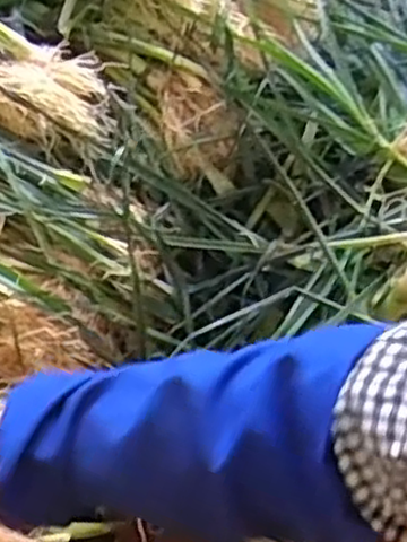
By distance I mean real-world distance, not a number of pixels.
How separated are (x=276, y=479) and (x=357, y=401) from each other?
0.080 m

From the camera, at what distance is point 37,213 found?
69.6cm

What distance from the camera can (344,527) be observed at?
44.7 cm

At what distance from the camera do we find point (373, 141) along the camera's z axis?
82.4 centimetres

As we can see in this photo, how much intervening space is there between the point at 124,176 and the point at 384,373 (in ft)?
1.379

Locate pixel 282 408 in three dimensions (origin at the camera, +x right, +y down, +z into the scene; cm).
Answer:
(4.1, 7.2, 43.8)

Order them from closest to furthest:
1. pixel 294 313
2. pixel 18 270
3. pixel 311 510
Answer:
pixel 311 510 → pixel 18 270 → pixel 294 313

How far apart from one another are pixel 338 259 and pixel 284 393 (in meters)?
0.367

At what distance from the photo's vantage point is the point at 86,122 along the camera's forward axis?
0.750m

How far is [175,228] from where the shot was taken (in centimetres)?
79.3

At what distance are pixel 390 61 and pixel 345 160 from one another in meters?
0.156

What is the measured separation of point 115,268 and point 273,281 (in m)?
0.180

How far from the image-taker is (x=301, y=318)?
0.762 metres

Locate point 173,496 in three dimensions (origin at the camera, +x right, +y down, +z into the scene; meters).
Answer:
(-0.018, 0.128, 0.470)

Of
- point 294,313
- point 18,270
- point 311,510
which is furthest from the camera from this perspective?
point 294,313

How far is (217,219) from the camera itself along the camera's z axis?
796mm

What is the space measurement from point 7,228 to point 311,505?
0.378 meters

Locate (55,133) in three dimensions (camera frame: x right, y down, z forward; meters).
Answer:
(-0.139, -0.129, 0.738)

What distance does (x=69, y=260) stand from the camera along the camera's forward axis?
0.709 meters

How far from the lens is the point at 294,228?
85.8 cm

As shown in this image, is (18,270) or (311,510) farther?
(18,270)

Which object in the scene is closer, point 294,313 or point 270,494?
point 270,494

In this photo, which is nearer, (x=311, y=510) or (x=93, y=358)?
(x=311, y=510)
